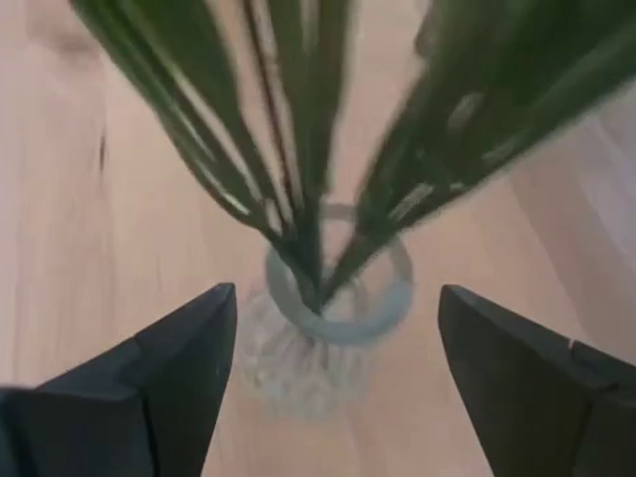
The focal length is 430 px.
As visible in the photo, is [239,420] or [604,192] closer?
[239,420]

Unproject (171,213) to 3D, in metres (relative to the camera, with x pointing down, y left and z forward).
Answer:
(-0.013, 0.079, 0.224)

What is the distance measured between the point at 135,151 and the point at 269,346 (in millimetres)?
134

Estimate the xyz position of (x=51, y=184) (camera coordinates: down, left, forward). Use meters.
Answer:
(-0.029, 0.143, 0.220)

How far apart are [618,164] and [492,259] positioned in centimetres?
13.1

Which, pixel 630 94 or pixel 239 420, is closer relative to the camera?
pixel 239 420

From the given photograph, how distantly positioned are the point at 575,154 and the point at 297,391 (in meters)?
0.243

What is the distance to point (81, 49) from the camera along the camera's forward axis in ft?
0.865

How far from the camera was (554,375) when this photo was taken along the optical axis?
6.7 centimetres

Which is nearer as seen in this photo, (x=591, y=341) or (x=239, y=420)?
(x=239, y=420)

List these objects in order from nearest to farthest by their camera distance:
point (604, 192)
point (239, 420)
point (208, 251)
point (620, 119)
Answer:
point (239, 420) → point (208, 251) → point (604, 192) → point (620, 119)

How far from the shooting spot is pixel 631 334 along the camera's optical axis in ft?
0.783

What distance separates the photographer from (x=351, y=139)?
268 mm

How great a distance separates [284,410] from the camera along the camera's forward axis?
191mm

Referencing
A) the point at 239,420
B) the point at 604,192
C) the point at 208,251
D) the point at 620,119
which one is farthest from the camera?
the point at 620,119

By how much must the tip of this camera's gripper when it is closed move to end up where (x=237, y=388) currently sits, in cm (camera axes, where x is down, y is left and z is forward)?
(5.1, 4.2, 8.2)

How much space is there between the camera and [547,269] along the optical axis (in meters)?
0.249

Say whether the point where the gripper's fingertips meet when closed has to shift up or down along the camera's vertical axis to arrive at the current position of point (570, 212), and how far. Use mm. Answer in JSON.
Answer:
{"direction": "up", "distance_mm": 34}

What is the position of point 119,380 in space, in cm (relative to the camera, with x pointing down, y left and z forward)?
(2.0, 2.8, 5.8)

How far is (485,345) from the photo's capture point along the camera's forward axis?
8.5 cm

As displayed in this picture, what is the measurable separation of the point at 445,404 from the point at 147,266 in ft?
0.524

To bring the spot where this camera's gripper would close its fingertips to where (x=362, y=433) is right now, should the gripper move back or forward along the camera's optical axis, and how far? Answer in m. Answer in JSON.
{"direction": "forward", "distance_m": 0.083}

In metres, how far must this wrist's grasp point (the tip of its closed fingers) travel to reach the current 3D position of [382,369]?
0.110

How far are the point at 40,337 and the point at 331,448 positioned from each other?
140 millimetres

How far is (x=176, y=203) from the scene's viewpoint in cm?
22.7

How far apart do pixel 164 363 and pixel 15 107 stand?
9.87 inches

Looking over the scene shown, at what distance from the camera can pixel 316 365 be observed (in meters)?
0.202
